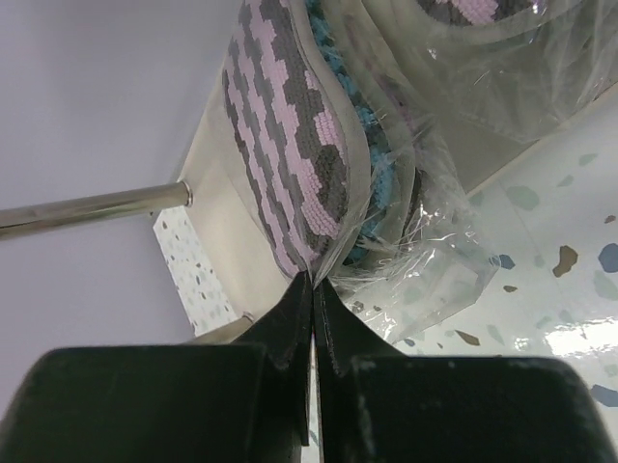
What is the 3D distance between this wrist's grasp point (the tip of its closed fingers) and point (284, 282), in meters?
0.159

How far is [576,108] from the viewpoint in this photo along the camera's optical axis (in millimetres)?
186

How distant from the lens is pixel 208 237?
38.6cm

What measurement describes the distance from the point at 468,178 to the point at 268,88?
12.6 centimetres

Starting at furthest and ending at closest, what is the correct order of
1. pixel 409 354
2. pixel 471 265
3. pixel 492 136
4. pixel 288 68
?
pixel 409 354 → pixel 471 265 → pixel 492 136 → pixel 288 68

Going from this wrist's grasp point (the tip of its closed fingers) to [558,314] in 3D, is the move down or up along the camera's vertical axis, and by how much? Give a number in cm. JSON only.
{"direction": "down", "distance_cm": 2.7}

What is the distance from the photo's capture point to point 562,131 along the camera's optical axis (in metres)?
0.197

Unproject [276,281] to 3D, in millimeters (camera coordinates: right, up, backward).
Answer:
(-33, -36, -313)

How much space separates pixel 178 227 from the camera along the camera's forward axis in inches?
24.15

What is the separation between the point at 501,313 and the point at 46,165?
517mm

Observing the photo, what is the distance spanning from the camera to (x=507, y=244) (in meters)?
0.233

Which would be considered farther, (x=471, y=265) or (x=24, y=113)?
(x=24, y=113)

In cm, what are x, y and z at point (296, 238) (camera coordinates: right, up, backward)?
(-0.8, -0.1, -15.4)

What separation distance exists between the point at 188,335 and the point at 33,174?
368mm

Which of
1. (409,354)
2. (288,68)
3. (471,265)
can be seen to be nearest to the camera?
(288,68)

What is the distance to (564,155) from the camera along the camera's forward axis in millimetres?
199

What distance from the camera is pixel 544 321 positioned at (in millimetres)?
227

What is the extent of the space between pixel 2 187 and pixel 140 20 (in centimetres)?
27.5

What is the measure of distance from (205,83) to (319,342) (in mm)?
443

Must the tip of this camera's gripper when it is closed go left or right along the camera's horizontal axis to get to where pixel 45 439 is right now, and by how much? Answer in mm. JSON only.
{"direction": "left", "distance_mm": 20}

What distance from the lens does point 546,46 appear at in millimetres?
174

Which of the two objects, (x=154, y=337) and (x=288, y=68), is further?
(x=154, y=337)

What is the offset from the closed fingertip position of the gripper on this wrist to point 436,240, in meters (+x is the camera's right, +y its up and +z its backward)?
(0.081, 0.016, -0.103)

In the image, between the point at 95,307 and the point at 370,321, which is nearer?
the point at 370,321

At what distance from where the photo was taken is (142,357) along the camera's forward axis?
0.110 feet

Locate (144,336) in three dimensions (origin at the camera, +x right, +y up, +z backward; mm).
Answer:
(-306, -175, -671)
